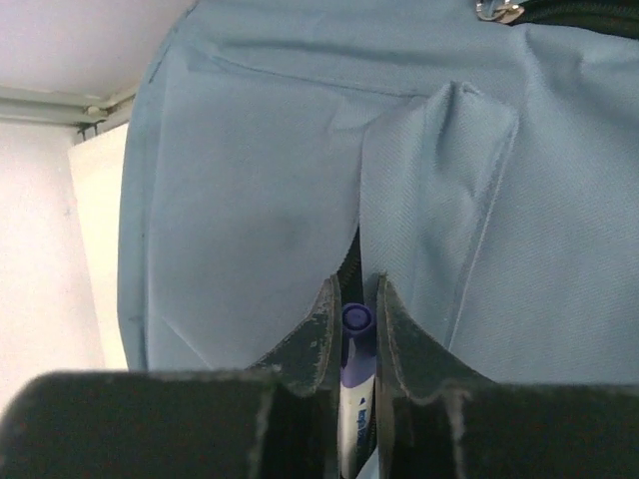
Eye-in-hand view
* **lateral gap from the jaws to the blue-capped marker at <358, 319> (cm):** left by 0.1
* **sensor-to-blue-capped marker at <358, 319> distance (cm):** 12.9
